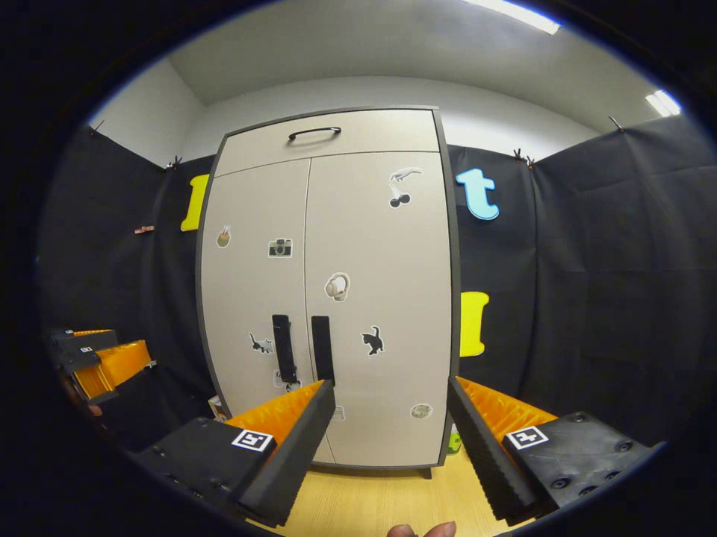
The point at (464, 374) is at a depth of 90.7 cm.
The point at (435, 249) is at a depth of 43.9 cm.
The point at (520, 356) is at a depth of 80.9 cm.
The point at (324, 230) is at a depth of 48.0 cm.
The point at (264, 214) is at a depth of 51.1 cm.
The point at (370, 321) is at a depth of 45.0 cm.
